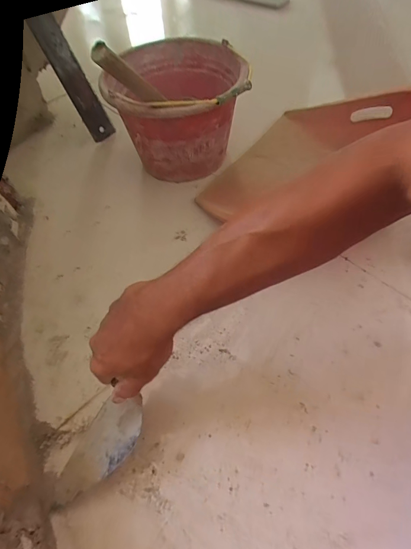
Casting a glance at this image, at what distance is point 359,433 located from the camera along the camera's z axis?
455mm

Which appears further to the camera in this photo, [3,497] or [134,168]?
[134,168]

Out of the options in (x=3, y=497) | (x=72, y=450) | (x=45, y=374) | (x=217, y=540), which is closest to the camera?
(x=3, y=497)

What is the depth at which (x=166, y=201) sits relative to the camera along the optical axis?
0.699m

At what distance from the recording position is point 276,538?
1.313ft

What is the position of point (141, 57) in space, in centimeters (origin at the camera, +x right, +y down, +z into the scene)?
(-12.7, -43.3, 68.5)

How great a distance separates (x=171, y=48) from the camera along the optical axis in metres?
0.687

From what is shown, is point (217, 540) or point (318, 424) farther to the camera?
point (318, 424)

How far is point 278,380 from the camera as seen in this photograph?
501 mm

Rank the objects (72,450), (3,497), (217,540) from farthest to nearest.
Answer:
(72,450) > (217,540) > (3,497)

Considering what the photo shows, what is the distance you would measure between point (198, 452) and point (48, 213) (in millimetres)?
544

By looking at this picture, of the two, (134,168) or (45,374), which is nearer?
(45,374)

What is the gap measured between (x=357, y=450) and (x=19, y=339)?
0.520 m

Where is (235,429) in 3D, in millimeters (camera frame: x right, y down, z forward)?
(41, 210, 466)

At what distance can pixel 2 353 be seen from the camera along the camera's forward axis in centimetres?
49.9

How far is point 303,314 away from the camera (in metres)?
0.550

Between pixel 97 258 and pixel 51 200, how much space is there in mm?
205

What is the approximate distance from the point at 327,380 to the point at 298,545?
20.0 cm

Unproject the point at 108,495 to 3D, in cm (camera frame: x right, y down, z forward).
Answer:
(-12.2, 27.6, 42.9)

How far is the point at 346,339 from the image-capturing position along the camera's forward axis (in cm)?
53.1

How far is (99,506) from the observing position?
0.422 metres

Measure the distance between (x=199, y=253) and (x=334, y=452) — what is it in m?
0.332

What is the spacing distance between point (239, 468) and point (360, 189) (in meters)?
0.367
